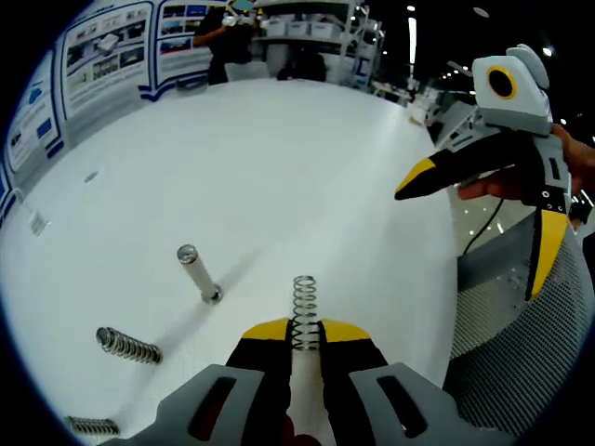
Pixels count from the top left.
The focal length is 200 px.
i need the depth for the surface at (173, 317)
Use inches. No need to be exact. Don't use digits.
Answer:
Five inches.
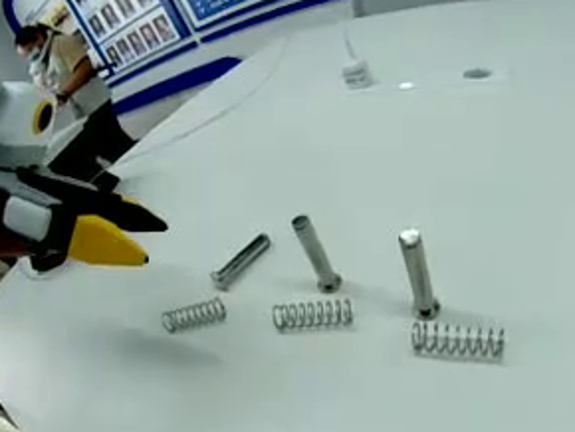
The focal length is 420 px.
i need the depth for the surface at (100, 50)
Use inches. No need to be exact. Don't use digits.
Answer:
One hundred thirty-one inches.
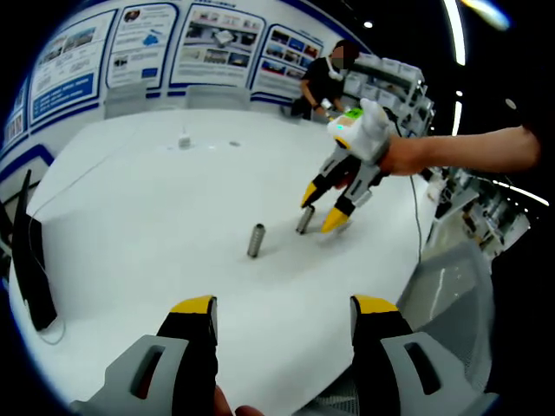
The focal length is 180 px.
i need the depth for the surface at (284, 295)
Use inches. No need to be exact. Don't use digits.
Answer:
Nine inches.
